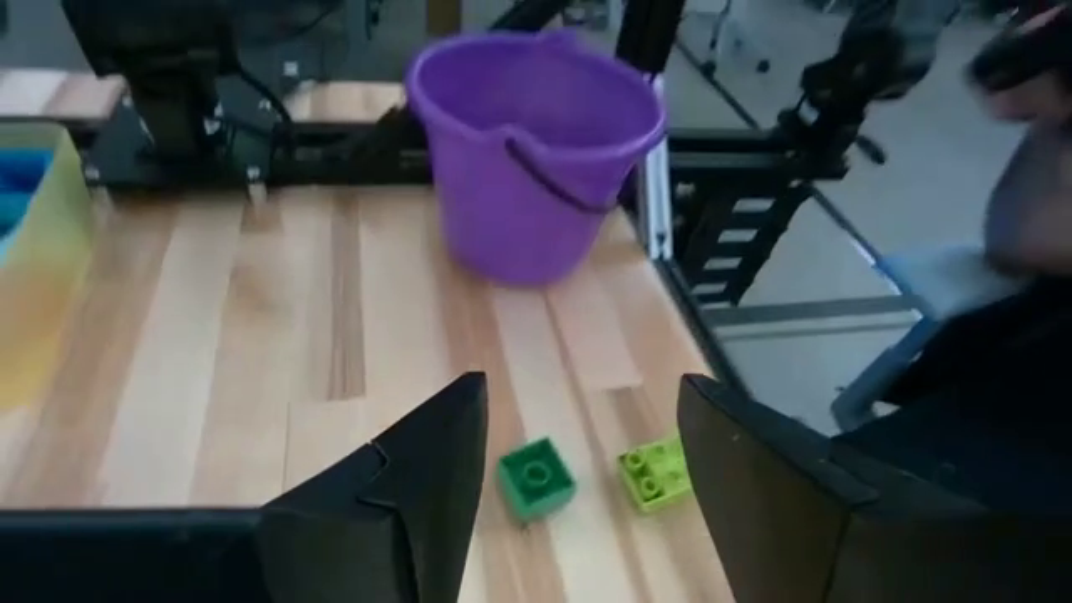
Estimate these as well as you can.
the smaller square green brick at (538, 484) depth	283 mm
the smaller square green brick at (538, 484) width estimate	35 mm
